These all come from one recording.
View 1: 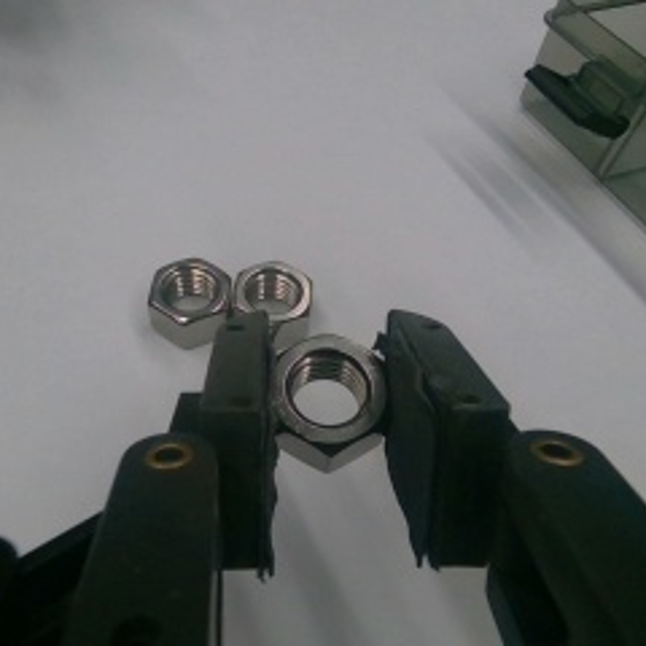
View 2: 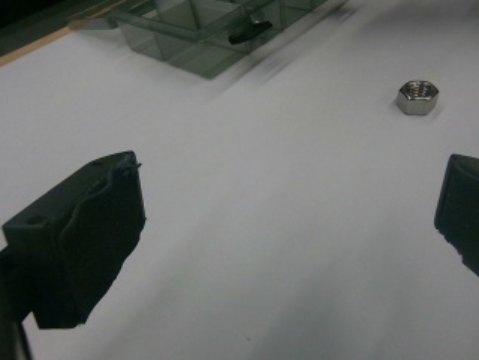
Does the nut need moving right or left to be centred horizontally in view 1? right
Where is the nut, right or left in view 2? right
